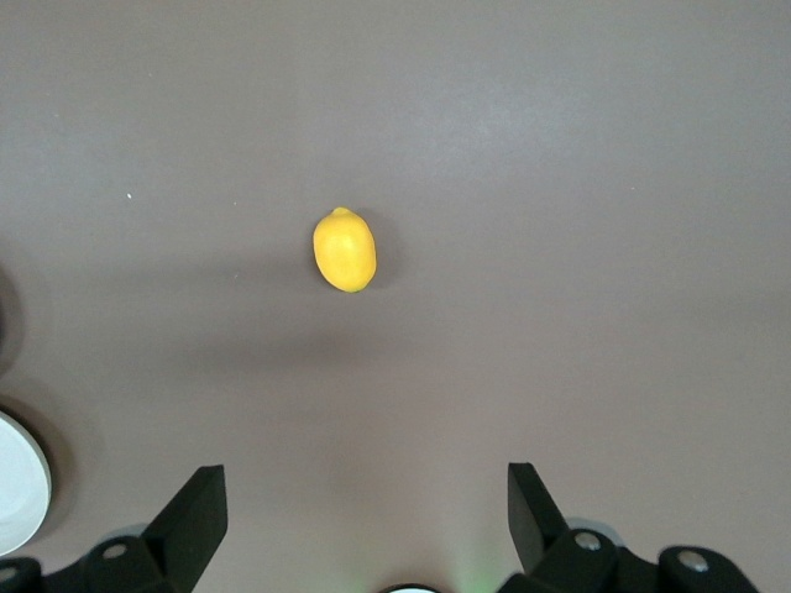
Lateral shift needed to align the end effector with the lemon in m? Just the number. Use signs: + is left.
0.041

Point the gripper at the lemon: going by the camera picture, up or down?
up

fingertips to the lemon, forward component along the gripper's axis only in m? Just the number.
0.334

